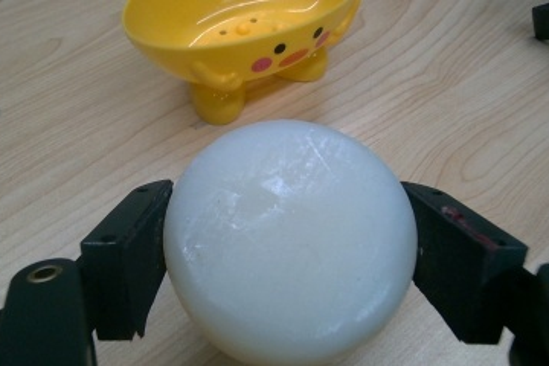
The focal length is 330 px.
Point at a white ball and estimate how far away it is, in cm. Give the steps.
Location: (290, 237)
Edges: (165, 242), (415, 242)
Span in pixels = 415 - 165 = 250 px
Physical span ≈ 6.0 cm
Distance from the camera = focal length * physical span / span in pixels = 330 * 6.0 / 250 = 7.9 cm
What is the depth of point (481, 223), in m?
0.074
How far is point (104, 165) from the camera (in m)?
0.171
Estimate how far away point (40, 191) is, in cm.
16.3
